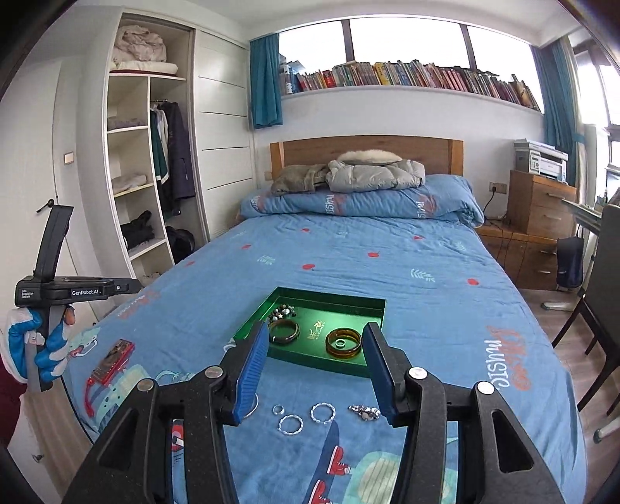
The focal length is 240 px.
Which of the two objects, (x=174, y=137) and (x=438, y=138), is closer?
(x=174, y=137)

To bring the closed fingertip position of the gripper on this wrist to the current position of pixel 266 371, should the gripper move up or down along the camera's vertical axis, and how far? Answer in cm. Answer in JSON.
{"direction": "down", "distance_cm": 17.2}

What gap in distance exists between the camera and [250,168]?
6.587 ft

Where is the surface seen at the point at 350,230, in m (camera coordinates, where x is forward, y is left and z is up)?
(1.173, -0.174, 0.171)

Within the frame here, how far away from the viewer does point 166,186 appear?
50.52 inches

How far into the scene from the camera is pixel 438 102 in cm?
132.5

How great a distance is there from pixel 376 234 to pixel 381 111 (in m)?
1.137

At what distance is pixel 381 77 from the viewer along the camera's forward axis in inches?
54.70

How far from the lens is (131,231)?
112.8 centimetres

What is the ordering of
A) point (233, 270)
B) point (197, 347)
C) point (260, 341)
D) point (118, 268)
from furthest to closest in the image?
point (118, 268), point (233, 270), point (197, 347), point (260, 341)

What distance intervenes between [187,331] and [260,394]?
0.290 metres

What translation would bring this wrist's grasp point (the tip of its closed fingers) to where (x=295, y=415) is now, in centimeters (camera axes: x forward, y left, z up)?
(20.8, 3.5, -21.2)

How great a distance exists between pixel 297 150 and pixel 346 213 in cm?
83.9

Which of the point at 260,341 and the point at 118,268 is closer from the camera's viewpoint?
the point at 260,341

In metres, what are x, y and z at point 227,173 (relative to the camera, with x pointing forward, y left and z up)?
(1.718, 0.707, 0.727)

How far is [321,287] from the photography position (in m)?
0.705

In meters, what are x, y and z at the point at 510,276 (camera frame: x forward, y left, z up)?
(1.308, -1.412, -0.085)

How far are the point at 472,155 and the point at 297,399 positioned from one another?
6.375 feet

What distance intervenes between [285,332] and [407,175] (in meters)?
1.195

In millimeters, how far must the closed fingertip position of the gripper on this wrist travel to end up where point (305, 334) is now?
407

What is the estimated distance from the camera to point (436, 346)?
0.442 m

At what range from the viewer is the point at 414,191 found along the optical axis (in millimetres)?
1285

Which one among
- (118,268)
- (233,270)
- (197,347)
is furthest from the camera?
(118,268)

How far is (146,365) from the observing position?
0.432 m

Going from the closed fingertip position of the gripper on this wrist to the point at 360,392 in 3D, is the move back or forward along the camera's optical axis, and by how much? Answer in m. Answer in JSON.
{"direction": "forward", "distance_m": 0.239}

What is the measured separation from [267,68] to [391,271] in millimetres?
2039

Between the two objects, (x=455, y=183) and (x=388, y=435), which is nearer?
(x=388, y=435)
